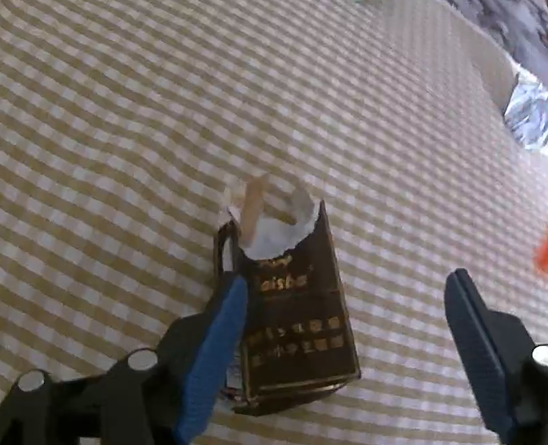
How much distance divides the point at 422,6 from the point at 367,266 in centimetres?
26.2

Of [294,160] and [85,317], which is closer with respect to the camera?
[85,317]

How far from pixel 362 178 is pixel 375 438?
132 millimetres

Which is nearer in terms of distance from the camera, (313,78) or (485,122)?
(313,78)

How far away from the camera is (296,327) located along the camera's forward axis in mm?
142

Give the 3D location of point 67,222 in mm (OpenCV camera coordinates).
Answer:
(-80, 2, 143)

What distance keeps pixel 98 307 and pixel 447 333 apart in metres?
0.170

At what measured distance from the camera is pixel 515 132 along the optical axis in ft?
0.977

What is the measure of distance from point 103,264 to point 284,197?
82 millimetres

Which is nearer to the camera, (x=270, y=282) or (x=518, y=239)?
(x=270, y=282)

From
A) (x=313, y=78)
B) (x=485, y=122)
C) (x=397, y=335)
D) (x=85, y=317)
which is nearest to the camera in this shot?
(x=85, y=317)

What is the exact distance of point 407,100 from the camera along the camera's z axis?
25.2cm

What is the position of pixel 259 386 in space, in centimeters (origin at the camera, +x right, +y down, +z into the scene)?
(-0.7, 5.6, 13.2)

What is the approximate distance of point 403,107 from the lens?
248 millimetres

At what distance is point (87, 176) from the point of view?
0.152 metres

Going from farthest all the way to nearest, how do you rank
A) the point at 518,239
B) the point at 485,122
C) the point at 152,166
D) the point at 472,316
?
the point at 485,122 → the point at 518,239 → the point at 152,166 → the point at 472,316

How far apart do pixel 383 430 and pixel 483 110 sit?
261 millimetres

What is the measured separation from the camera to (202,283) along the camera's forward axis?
0.159 meters

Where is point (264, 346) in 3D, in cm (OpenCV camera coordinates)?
(-0.4, 4.3, 13.8)

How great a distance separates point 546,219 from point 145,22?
0.324m

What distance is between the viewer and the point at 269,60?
0.212m

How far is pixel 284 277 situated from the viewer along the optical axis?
0.495 ft

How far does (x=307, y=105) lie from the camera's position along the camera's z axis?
0.213 m
